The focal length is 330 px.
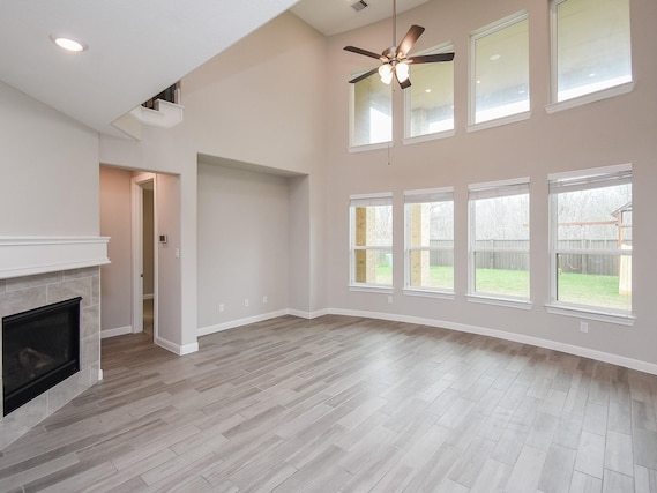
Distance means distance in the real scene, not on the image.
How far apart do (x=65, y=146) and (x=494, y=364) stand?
16.1 ft

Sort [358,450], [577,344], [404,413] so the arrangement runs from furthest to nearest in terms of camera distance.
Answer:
1. [577,344]
2. [404,413]
3. [358,450]

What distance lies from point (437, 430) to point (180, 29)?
3.06 metres

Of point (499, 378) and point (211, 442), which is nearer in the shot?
point (211, 442)

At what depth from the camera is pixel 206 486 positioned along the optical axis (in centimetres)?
195

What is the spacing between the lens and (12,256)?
2.29 m

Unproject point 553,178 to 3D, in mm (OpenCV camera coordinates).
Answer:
(2853, -866, 4384)

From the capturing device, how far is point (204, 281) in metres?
5.02

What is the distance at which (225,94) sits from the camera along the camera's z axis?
4.62 meters

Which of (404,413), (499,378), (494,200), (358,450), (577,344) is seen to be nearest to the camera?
(358,450)

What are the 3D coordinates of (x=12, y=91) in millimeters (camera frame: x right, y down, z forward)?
(-2335, -1140, 2357)

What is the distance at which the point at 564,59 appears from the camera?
444cm

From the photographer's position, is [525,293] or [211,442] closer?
[211,442]

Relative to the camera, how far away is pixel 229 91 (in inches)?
184

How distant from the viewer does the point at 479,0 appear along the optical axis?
4977 mm

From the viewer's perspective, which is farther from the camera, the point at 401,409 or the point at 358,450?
the point at 401,409

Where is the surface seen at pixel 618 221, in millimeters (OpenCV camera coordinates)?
(3351, -294, 4032)

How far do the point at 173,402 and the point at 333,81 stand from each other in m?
5.81

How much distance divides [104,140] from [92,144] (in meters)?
0.27

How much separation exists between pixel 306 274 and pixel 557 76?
181 inches

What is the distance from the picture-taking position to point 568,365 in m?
3.90

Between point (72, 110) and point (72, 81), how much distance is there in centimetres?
67

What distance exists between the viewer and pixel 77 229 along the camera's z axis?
3.04 metres
